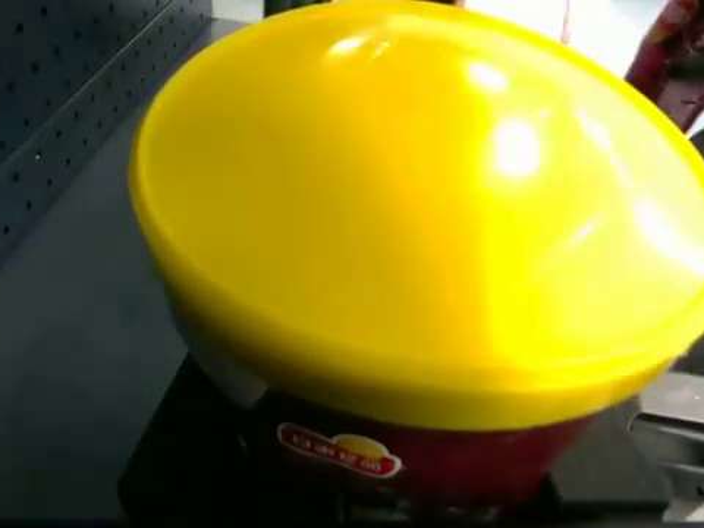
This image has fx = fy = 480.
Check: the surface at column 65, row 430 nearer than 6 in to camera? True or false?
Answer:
false
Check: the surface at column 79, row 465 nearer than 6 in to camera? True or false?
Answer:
false
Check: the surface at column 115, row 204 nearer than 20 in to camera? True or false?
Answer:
true
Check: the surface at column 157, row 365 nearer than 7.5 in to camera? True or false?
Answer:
false
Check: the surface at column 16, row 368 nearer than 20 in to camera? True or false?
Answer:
true
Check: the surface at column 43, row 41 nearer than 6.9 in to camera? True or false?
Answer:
false
